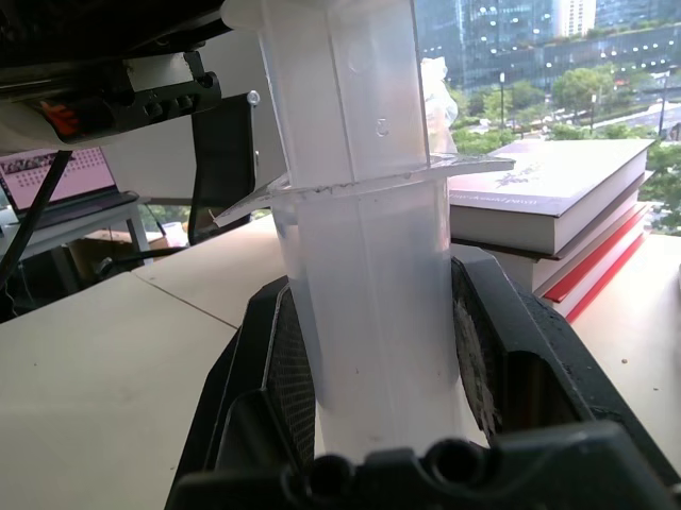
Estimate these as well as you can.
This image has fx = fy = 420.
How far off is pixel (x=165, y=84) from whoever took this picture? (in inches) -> 4.6
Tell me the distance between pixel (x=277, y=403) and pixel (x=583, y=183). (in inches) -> 14.2
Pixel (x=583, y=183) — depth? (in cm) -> 34.5
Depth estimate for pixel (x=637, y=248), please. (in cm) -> 44.1
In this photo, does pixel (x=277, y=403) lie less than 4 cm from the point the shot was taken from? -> No.
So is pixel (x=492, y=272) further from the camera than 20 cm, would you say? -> No.
